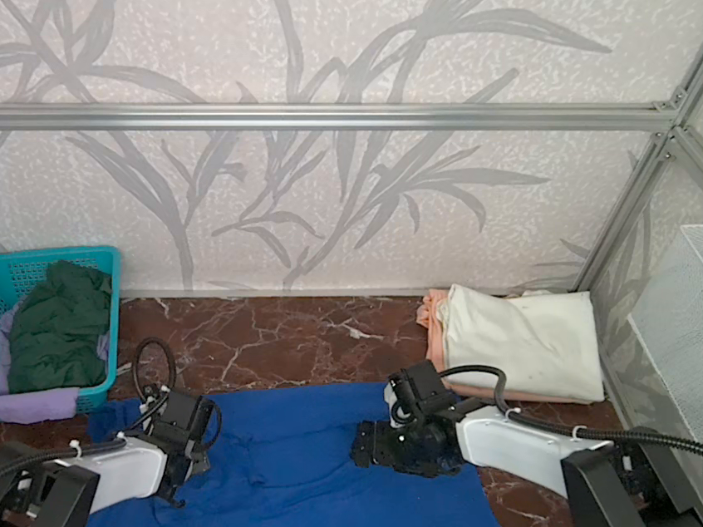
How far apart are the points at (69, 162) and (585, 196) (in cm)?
92.9
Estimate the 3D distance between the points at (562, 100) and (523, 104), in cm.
6.2
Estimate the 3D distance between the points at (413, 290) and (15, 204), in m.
0.799
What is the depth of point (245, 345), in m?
1.165
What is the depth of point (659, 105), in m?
0.964
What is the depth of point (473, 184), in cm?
110.0
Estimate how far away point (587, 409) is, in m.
1.076
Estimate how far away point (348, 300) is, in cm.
123.9
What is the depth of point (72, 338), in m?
1.089
